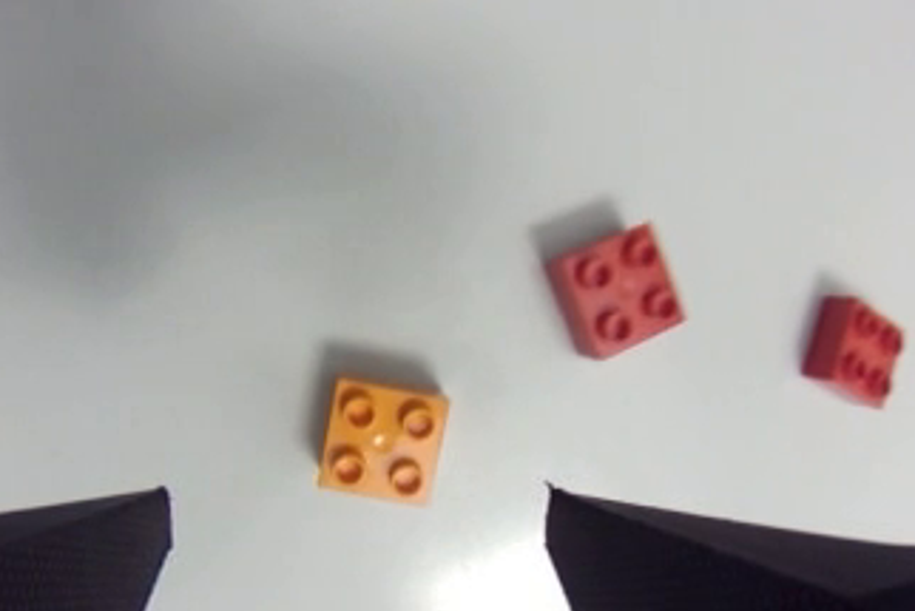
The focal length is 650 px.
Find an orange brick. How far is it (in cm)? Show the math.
Location: (382, 441)
Endpoints: (328, 431), (440, 453)
Size in pixels = √((440 - 328)² + (453 - 431)²) = 114 px
Physical size ≈ 3.1 cm
Distance from the camera = focal length × physical size / size in pixels = 650 × 3.1 / 114 = 17.7 cm
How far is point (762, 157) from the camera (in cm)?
19.1
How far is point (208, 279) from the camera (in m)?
0.191
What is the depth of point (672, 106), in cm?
19.0
